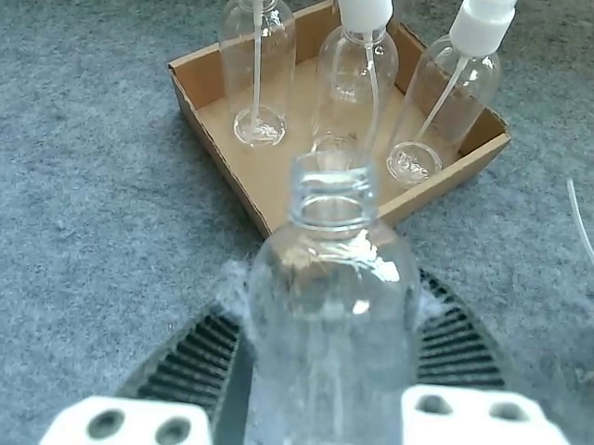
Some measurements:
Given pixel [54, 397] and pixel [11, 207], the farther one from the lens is pixel [11, 207].
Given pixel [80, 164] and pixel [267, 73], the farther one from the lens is pixel [80, 164].
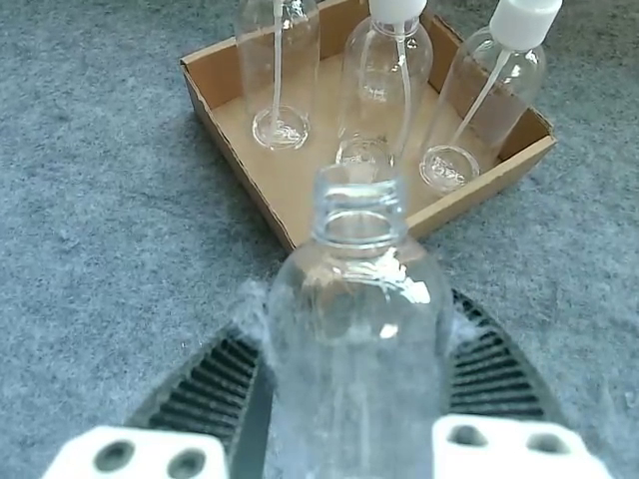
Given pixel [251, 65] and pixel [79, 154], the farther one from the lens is pixel [79, 154].
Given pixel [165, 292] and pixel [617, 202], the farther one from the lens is pixel [617, 202].
